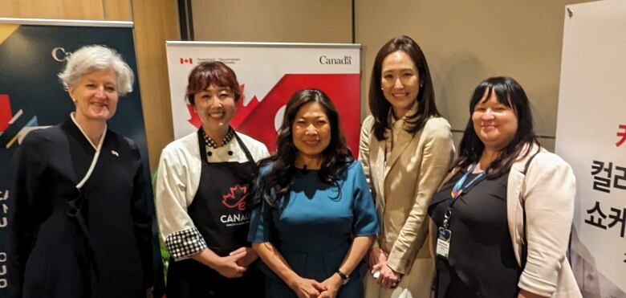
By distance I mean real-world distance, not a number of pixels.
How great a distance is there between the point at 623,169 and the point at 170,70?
2.36 metres

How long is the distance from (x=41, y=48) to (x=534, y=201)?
220 centimetres

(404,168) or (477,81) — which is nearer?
(404,168)

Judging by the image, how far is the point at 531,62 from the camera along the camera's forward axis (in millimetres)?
1987

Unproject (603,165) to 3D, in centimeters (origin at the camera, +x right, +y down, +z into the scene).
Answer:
(108, 6, 150)

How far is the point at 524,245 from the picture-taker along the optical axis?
1.45 m

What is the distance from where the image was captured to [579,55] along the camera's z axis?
1.56 m

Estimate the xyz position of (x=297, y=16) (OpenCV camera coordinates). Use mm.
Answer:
(-125, -1055, 3225)

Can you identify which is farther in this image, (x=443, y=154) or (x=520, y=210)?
(x=443, y=154)

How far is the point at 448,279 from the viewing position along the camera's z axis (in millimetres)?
1647

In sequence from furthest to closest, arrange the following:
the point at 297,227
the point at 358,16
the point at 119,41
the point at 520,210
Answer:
the point at 358,16 > the point at 119,41 > the point at 297,227 > the point at 520,210

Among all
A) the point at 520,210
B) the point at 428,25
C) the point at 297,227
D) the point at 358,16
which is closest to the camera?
the point at 520,210

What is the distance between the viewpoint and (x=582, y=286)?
1633 mm

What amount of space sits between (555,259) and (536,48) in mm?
1078

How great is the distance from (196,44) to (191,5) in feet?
2.46

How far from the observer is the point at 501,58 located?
2133 mm

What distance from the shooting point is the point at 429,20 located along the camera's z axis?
2.54 meters

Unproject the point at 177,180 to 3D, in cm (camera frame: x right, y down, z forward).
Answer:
(-60, 14, 179)

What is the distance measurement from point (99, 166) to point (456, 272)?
1550mm

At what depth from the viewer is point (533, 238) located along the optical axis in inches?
54.7

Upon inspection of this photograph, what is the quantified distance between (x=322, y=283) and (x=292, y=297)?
162mm

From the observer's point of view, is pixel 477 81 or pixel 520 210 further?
pixel 477 81

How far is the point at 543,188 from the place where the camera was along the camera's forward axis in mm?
1383
